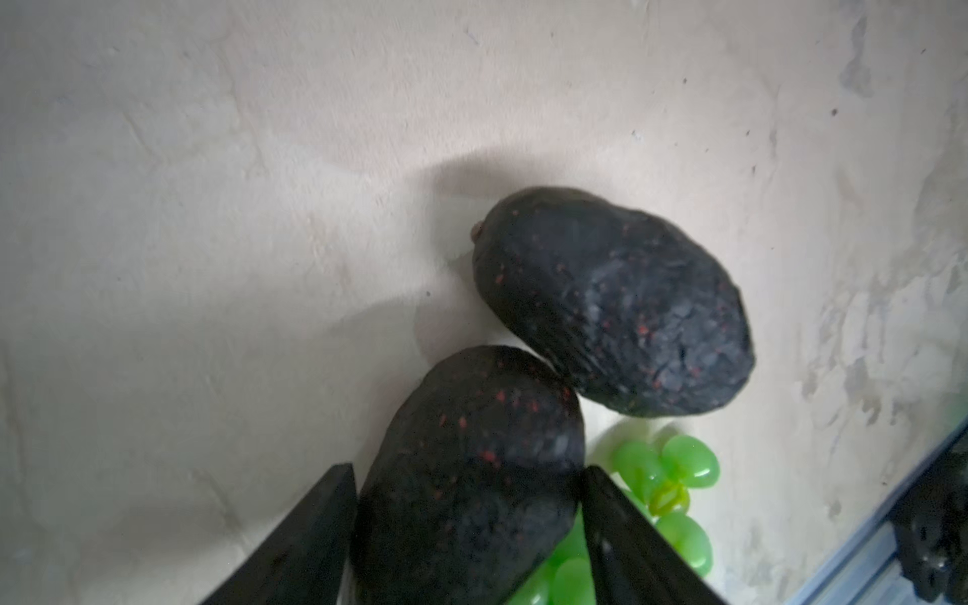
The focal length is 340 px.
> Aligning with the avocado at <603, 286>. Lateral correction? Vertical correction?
Right by 3.5 centimeters / up by 5.1 centimeters
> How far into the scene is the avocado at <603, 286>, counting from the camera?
8.6 centimeters
